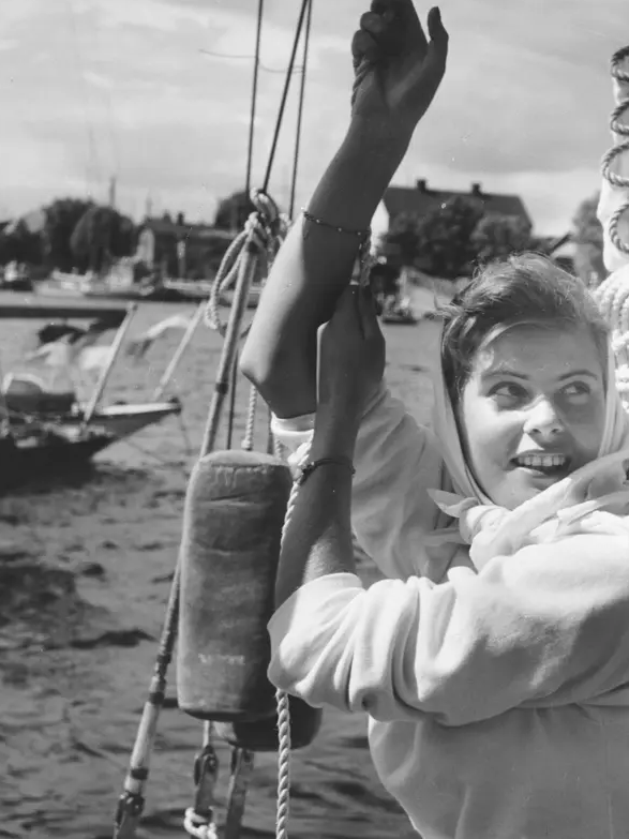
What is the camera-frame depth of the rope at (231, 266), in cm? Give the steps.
Opposite edges: (274, 201), (211, 329)
Real size parallel to the image plane ~ 35.0 cm
Size in the image = sqrt((274 - 211)**2 + (329 - 201)**2) = 143 px
Focal length ~ 1300 px
Depth = focal length * real size / size in the image = 1300 * 35.0 / 143 = 318.2 cm
